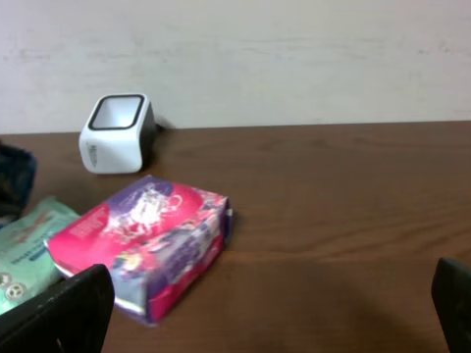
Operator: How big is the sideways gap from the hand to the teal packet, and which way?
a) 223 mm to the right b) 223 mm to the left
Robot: b)
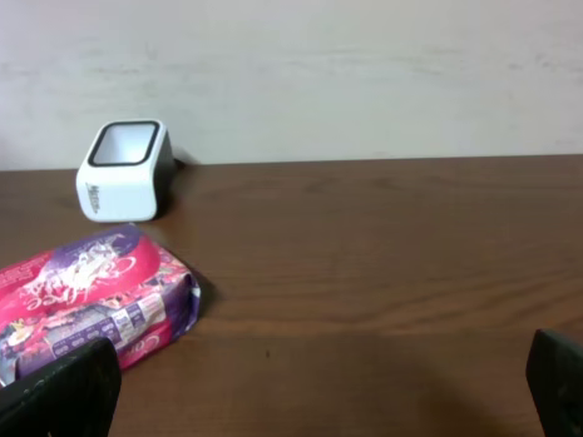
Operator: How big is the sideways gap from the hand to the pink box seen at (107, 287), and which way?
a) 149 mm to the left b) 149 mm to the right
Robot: a)
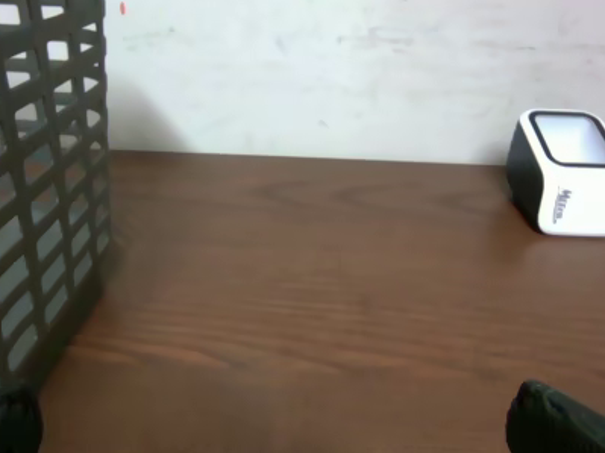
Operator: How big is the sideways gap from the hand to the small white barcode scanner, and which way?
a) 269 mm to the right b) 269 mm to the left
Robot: a)
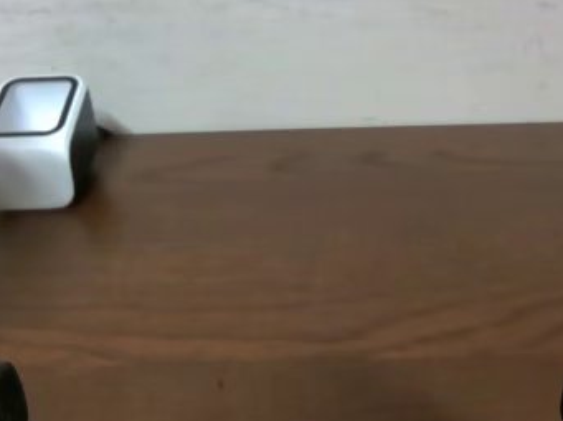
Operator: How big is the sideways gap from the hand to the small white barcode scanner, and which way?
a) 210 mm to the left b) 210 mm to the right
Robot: a)
